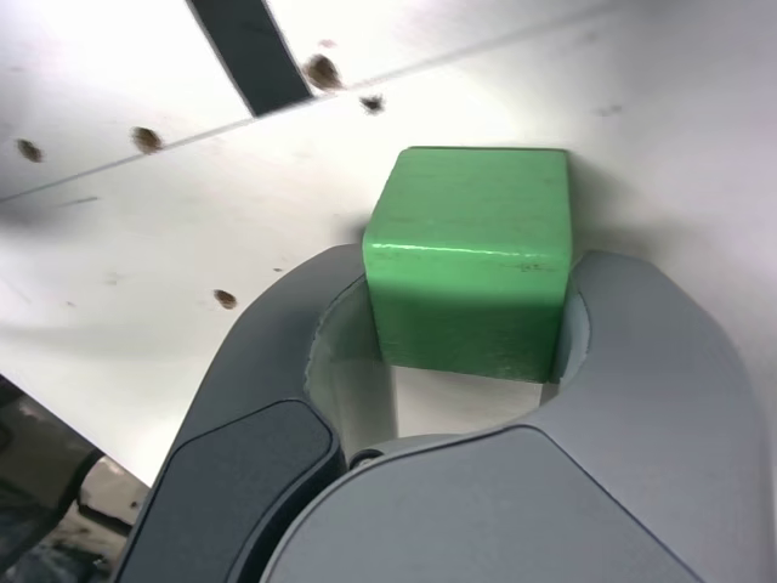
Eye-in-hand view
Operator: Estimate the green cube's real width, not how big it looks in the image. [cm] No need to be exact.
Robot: 4 centimetres
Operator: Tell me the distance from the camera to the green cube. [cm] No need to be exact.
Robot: 9 centimetres
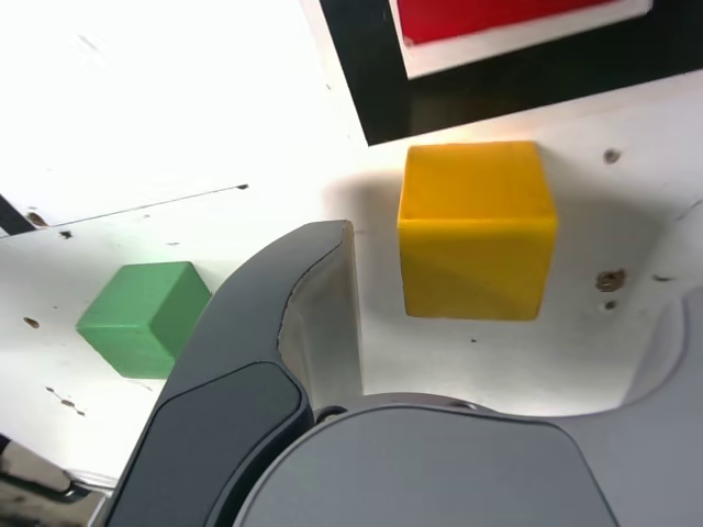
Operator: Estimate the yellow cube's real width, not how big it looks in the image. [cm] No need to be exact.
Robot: 4 centimetres
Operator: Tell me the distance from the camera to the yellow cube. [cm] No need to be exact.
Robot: 11 centimetres
